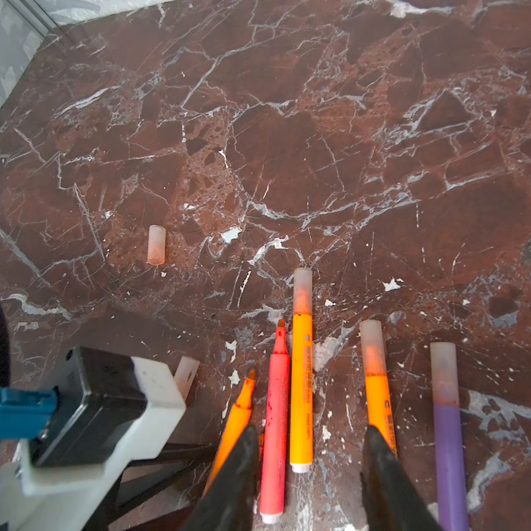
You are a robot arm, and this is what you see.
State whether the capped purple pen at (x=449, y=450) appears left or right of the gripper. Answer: right
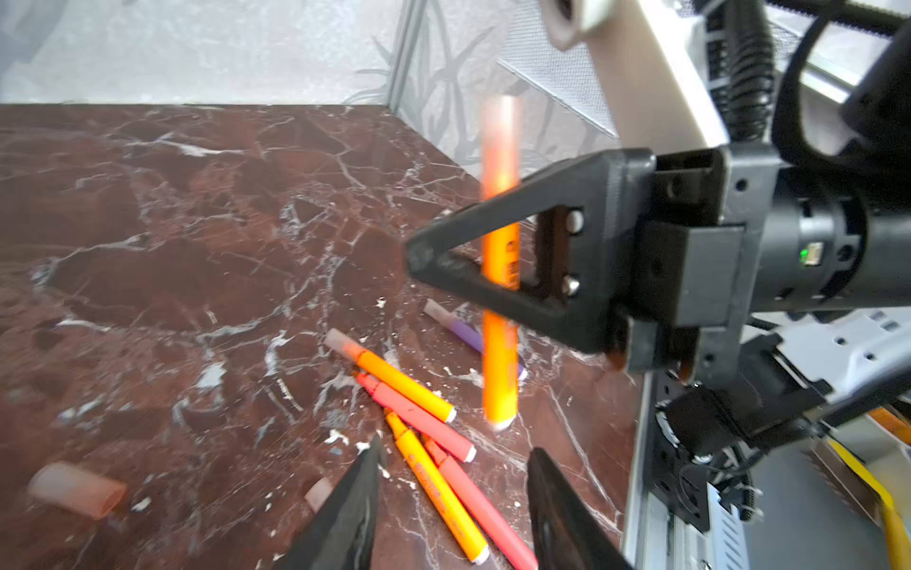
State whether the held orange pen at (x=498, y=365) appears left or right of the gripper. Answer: right
